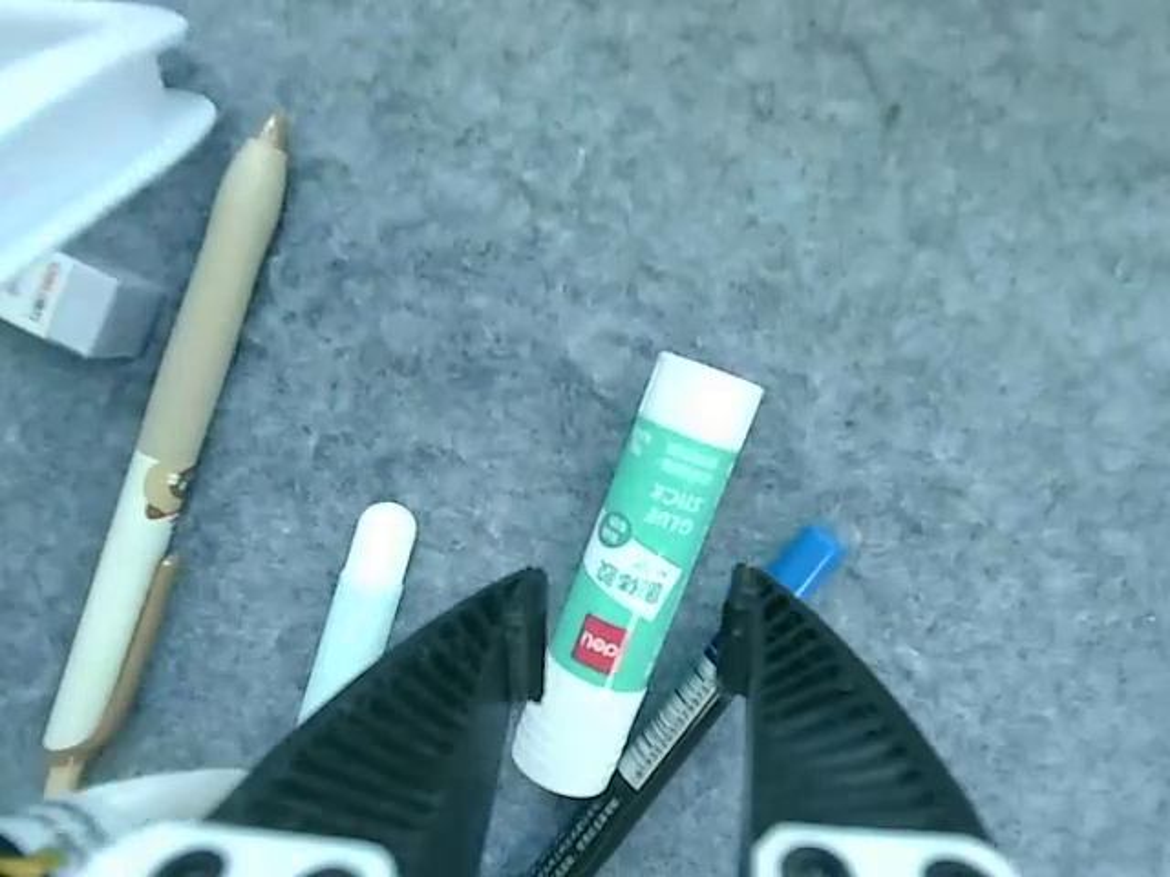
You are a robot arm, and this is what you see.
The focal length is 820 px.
Operator: need width of the glue stick
Robot: 0.019 m.
Operator: How long is the glue stick in actual size?
[A] 0.081 m
[B] 0.172 m
Robot: [A]
Operator: In this picture, how far from the camera is the glue stick?
[A] 0.238 m
[B] 0.396 m
[C] 0.143 m
Robot: [C]
